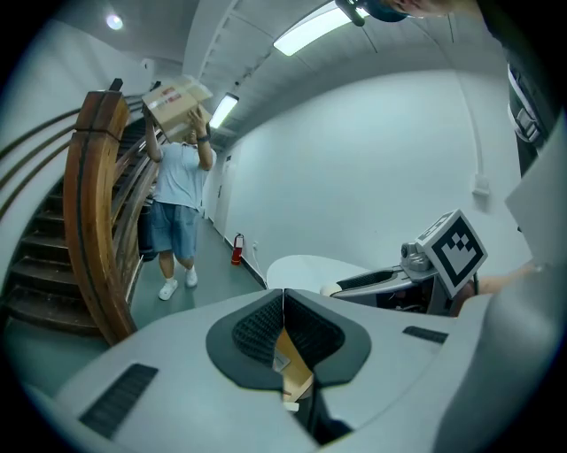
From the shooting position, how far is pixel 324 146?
100.6 cm

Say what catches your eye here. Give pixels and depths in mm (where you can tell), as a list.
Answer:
- cardboard box (176,104)
- person (176,204): 815 mm

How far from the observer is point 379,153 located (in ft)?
2.25

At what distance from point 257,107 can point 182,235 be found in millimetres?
2504

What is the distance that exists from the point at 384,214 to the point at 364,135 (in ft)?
1.86

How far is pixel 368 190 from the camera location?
0.75 m

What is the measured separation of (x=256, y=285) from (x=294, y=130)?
1.86 meters

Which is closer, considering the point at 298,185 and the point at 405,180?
the point at 405,180

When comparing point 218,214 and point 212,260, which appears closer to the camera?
point 212,260

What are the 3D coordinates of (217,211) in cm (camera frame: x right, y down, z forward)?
(-172.7, -31.2, 333.3)

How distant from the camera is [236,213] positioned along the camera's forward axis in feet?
7.55

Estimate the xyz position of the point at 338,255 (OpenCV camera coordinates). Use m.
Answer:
(0.384, 0.218, 0.871)

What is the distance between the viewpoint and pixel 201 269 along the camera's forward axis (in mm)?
1567

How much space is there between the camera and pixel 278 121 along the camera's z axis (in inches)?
60.88

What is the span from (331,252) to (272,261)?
71.6cm

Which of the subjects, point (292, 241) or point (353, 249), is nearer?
point (353, 249)

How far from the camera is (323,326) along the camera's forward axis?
0.06 meters

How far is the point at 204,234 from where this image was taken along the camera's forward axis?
2.88m
